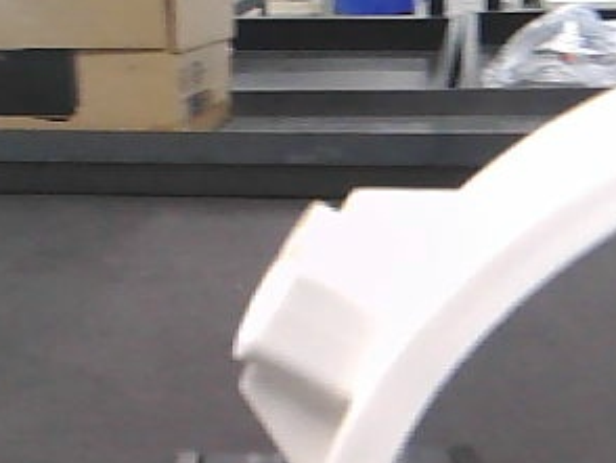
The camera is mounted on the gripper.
the spot at pixel x=388, y=378 depth (centimeters) = 9
the spot at pixel x=363, y=68 range from camera (centimeters) = 182
the cardboard box @ x=1, y=24 distance from lens (centimeters) = 111
range delta the spot at pixel x=564, y=80 minus the spot at pixel x=338, y=105 (centimeters) = 31
the cardboard box @ x=1, y=24 → the spot at pixel x=212, y=210 length (centimeters) = 30
the spot at pixel x=265, y=214 depth value (centimeters) = 108
the spot at pixel x=212, y=210 distance from viewpoint (centimeters) = 110
sensor-to-spot at pixel x=612, y=241 distance (centimeters) = 97
